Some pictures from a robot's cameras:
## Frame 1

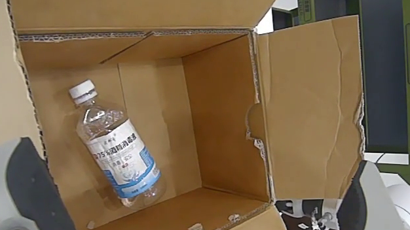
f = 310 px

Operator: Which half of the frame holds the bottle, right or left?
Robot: Left
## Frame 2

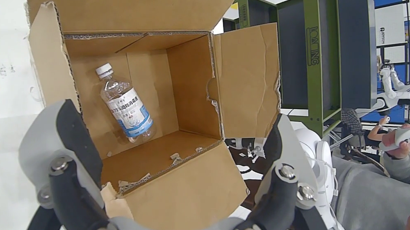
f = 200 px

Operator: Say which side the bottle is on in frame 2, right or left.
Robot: Left
